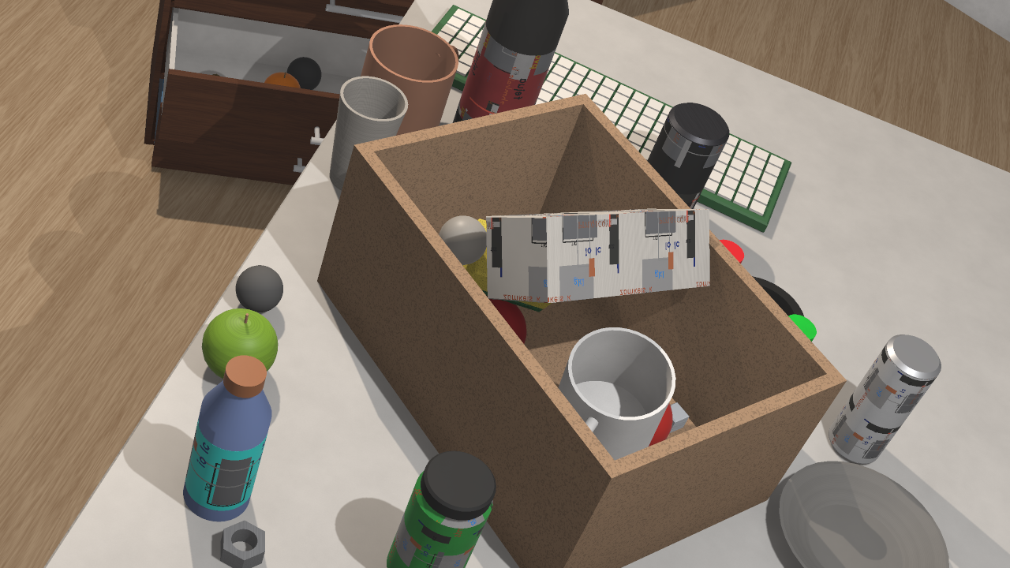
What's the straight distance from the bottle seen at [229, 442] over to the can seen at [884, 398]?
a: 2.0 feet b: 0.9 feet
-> a
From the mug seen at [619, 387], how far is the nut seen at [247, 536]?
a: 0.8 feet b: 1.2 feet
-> b
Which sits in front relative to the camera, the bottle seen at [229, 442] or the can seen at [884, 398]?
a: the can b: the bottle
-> b
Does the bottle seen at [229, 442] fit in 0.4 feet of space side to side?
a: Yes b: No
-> a
